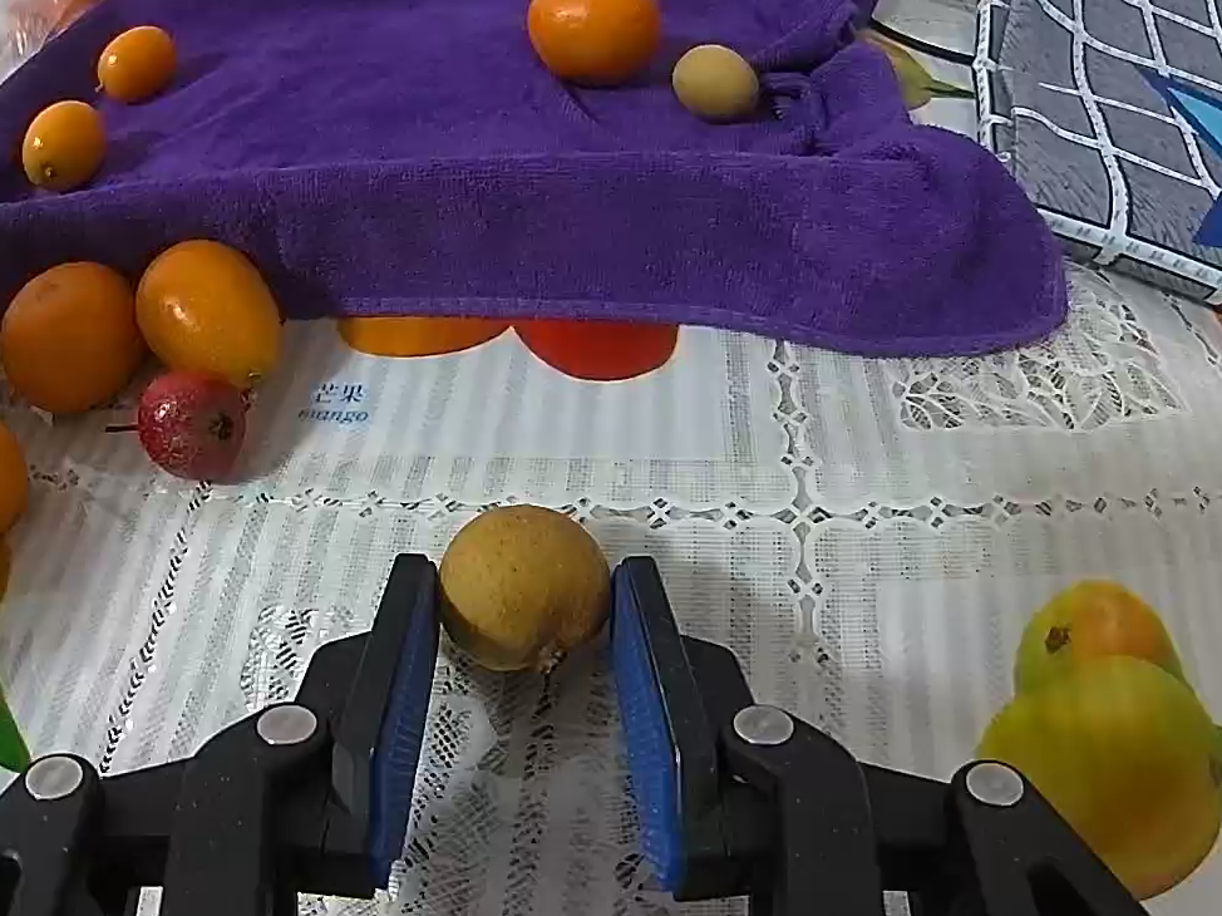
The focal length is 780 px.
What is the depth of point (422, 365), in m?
0.173
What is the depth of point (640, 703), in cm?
8.8
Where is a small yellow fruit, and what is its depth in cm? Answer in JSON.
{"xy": [1112, 737], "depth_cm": 9.5}
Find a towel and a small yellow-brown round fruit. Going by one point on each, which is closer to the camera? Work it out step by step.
Towel: pixel (359, 119), depth ~ 24.1 cm
Small yellow-brown round fruit: pixel (520, 572), depth ~ 11.0 cm
Depths: 11.0 < 24.1
Closer: small yellow-brown round fruit
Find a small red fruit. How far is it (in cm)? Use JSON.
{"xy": [192, 414], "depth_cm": 14.6}
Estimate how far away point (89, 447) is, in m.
0.167
